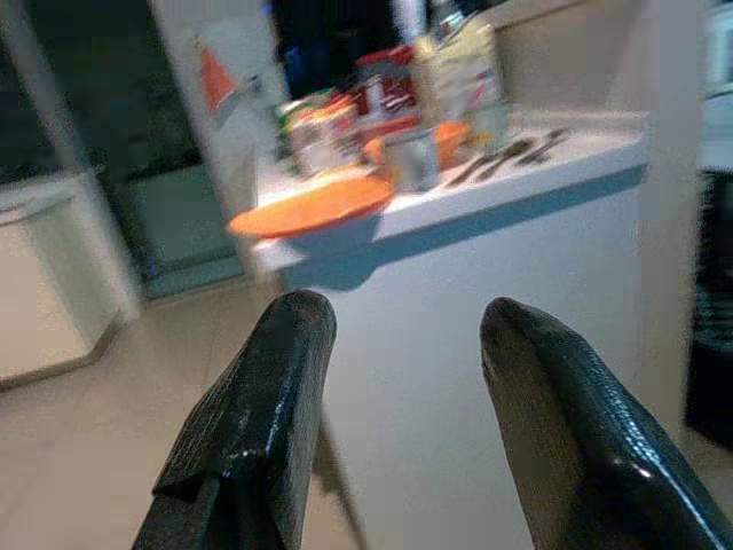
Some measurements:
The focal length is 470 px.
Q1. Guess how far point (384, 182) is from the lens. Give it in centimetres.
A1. Estimated at 69.1 centimetres.

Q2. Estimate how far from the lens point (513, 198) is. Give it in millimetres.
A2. Roughly 649 millimetres from the viewpoint.

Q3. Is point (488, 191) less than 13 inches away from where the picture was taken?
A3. No.

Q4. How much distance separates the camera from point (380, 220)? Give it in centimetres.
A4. It's roughly 60.9 centimetres from the lens.

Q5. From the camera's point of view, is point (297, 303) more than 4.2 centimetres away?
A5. Yes.

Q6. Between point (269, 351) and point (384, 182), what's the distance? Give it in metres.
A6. Roughly 0.637 metres in a straight line.

